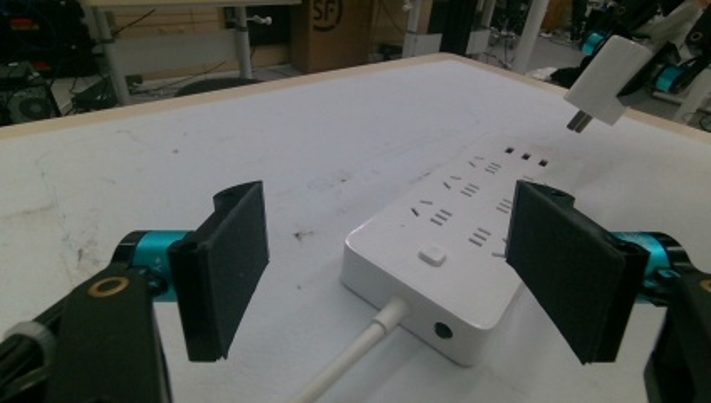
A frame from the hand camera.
I need to know: is the charger @ column 606, row 79 nearer the camera than pixel column 498, row 279 is?
no
Pixel column 638, row 324 or pixel column 331, row 27: which one is farther away from the camera?
pixel column 331, row 27
200 cm — is pixel column 331, row 26 closer than that to the camera?
no
What depth would a depth sensor at the camera report for pixel column 676, row 39? Roughly is fine.
about 23 cm
Please determine how far apart pixel column 331, row 26 and the charger @ column 606, row 79 are. Roughly is fine.
about 266 cm
Tell me the distance from the viewpoint to pixel column 478, row 34. Roughly is fine.
about 246 cm
Quick one: depth of pixel column 468, row 340? Roughly is fine.
about 16 cm
Quick check: how far is pixel column 638, row 324 from pixel column 468, row 340? Roughly is fine.
about 12 cm
